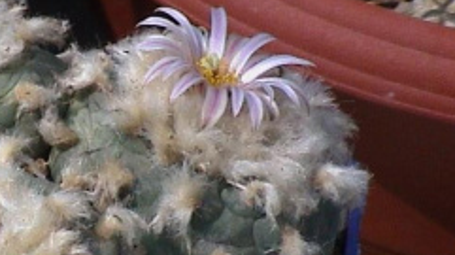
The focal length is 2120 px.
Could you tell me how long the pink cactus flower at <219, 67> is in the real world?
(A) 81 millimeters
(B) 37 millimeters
(B)
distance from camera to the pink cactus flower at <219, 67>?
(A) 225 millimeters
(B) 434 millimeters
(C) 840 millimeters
(B)
